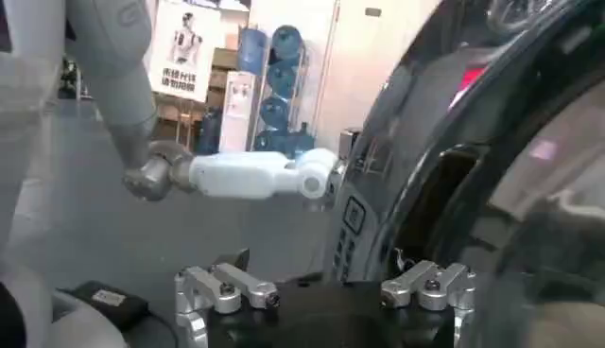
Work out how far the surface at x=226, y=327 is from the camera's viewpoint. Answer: About 12.6 cm from the camera.
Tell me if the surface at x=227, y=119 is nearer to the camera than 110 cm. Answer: No.
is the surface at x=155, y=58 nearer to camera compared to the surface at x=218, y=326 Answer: No.
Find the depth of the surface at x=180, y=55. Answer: That's 246.0 cm.
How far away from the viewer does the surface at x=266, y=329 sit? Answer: 12.5 cm from the camera.
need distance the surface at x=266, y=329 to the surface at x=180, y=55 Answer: Just about 274.1 cm.
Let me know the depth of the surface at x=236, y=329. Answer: Depth: 12.5 cm.
